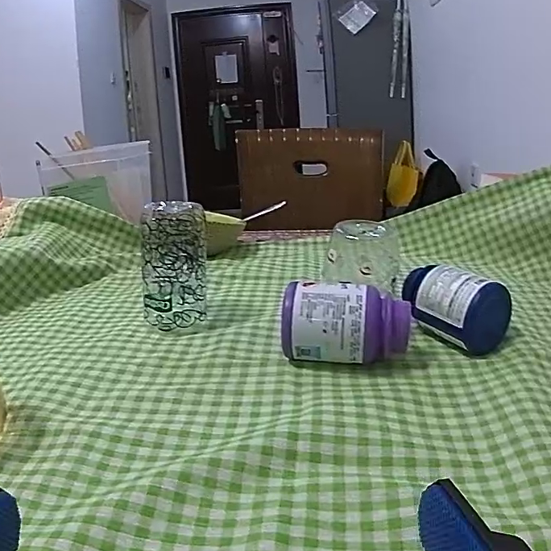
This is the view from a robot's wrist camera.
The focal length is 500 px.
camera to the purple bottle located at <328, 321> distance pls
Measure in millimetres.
367 millimetres
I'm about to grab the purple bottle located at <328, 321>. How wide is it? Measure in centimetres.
6.1 centimetres
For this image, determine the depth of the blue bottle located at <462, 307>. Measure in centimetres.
36.9 centimetres
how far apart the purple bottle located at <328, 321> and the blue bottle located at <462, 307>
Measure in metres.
0.117 metres
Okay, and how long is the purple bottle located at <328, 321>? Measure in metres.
0.100 metres
